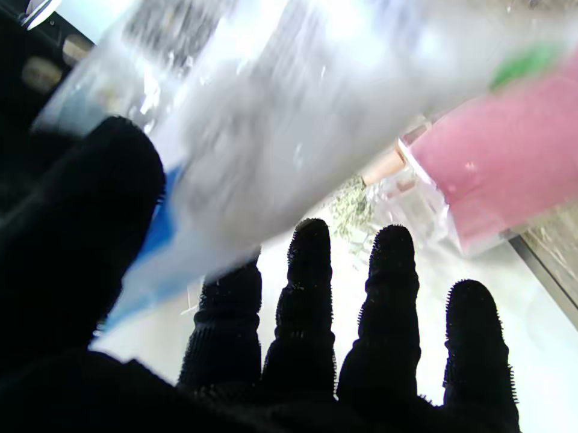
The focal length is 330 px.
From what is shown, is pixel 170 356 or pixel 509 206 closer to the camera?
pixel 509 206

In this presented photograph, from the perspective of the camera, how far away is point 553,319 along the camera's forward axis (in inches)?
18.35

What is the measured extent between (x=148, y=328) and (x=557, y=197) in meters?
0.91

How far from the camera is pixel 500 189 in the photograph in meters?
0.16

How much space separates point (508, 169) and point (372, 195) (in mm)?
539

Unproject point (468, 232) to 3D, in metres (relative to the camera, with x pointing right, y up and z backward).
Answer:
(0.091, -0.008, -0.170)

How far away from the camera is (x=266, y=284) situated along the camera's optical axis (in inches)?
29.48

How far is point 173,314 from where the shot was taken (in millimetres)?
827

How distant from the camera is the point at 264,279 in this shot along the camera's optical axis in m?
0.76

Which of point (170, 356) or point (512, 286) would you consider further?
point (170, 356)

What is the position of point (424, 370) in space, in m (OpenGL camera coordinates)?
(0.213, -0.243, -0.521)

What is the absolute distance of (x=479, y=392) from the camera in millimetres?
91

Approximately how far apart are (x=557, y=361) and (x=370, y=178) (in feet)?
1.40

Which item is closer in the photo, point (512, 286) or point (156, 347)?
point (512, 286)

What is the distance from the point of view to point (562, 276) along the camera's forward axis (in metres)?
0.39

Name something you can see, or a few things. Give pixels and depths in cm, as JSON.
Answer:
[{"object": "mostly hidden pink seasoning bottle", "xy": [527, 144], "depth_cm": 15.6}]

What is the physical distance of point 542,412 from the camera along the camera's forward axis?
0.43 meters

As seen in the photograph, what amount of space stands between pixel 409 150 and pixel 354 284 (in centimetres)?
49.6
